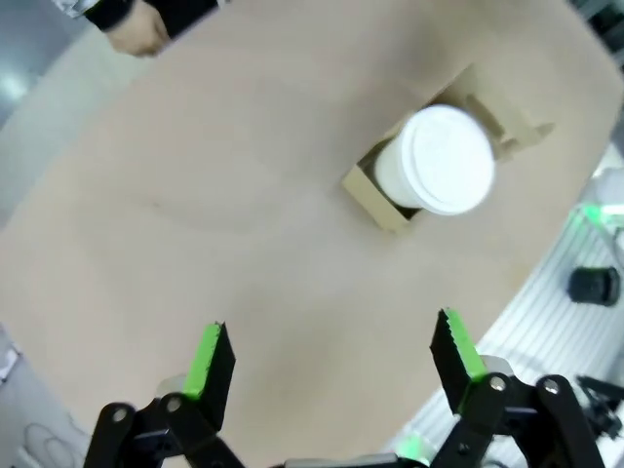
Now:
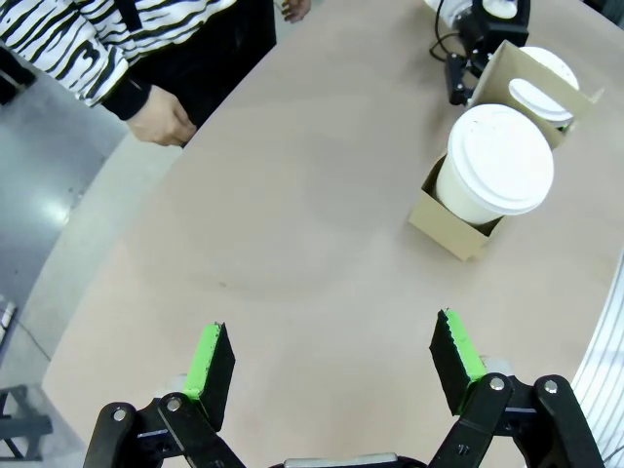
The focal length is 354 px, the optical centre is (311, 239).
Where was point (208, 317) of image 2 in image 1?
[140, 234]
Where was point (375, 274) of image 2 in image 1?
[300, 225]
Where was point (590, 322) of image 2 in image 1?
[487, 319]
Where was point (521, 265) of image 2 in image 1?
[436, 251]
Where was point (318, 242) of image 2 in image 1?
[254, 183]
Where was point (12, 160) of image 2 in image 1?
out of view
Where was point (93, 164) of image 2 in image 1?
[57, 45]
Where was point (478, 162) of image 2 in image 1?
[413, 162]
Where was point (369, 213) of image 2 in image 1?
[307, 166]
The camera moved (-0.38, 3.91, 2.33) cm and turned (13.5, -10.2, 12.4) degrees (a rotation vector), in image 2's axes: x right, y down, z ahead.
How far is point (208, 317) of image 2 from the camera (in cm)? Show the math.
In image 1: (140, 234)
Lens distortion: too large to triangulate
Estimated depth ≈ 40.8 cm
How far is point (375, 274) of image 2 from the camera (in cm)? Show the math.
In image 1: (300, 225)
Lens distortion: small
Corrected for the turn = (300, 225) rotated by (-13.5, 10.2, -12.4) degrees = (370, 305)
Parallax in y = 305 − 274 = 31 px
Pixels from centre = 305 − 239 = 66 px
Depth = (focal length × move down − pixels from centre × move ahead) ÷ parallax = (354 × 3.91 − 66 × 2.33) ÷ 31 = (1384.14 − 153.78) ÷ 31 = 1230.36 ÷ 31 = 39.7 cm
